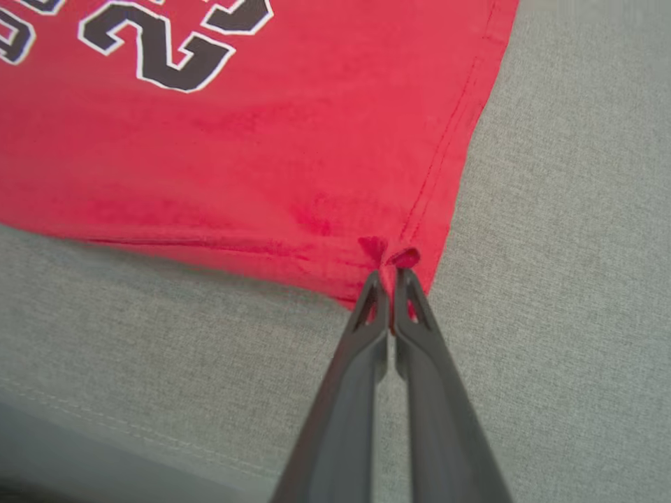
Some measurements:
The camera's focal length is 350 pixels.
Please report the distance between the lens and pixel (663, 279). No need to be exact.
0.19 meters

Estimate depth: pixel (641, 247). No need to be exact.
0.19 meters

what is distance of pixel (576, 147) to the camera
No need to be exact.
0.21 meters

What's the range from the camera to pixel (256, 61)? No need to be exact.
0.20 meters

